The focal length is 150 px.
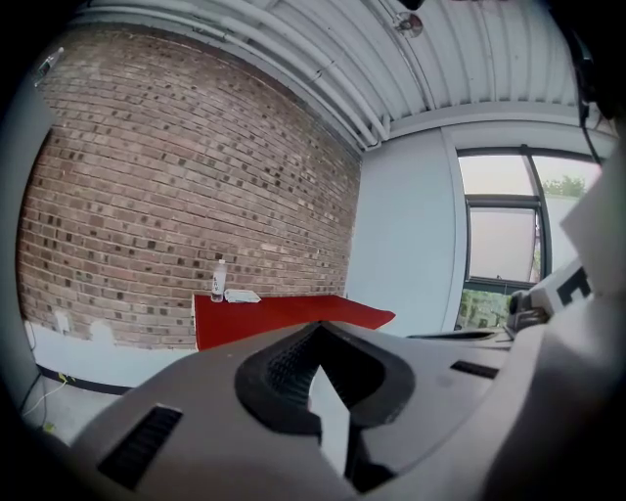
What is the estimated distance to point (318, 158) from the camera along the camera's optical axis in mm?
1244

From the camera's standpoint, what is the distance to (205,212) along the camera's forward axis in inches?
27.90

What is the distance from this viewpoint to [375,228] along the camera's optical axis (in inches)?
59.32

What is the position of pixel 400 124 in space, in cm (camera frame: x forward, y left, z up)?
(129.2, -102.2, 149.6)

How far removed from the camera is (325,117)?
126.4 centimetres

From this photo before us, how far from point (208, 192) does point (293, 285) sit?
2.871 feet

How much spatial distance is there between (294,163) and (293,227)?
51.9 cm

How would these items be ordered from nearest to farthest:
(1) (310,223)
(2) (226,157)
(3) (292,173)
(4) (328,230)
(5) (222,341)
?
(5) (222,341) < (2) (226,157) < (3) (292,173) < (1) (310,223) < (4) (328,230)

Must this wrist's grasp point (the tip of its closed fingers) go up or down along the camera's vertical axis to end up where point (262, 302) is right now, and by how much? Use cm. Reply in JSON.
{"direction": "down", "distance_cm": 26.2}

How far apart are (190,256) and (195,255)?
0.027m

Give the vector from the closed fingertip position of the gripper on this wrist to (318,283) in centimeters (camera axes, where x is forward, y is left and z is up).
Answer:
(123.4, -2.9, -24.9)

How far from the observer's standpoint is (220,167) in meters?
0.728

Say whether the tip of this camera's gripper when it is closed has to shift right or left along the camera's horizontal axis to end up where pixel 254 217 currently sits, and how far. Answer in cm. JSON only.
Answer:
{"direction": "left", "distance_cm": 39.5}

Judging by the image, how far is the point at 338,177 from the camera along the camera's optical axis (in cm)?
145.0

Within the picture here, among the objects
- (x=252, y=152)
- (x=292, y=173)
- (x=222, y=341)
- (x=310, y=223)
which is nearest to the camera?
(x=222, y=341)

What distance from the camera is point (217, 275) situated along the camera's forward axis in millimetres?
675

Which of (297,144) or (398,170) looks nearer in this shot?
(297,144)

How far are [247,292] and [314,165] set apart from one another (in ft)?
3.782

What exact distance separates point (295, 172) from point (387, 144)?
1.363 meters

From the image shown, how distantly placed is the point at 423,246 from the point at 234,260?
1490 millimetres

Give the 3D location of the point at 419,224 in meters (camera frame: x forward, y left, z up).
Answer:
(1.195, -0.969, 0.241)

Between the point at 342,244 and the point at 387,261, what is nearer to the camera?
the point at 387,261

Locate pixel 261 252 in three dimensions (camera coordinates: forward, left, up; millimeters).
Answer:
(961, 354, -16)

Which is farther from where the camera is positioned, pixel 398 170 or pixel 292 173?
pixel 398 170

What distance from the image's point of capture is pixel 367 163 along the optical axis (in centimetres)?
170.1

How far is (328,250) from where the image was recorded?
4.617ft

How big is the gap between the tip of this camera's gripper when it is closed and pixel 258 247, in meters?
0.919
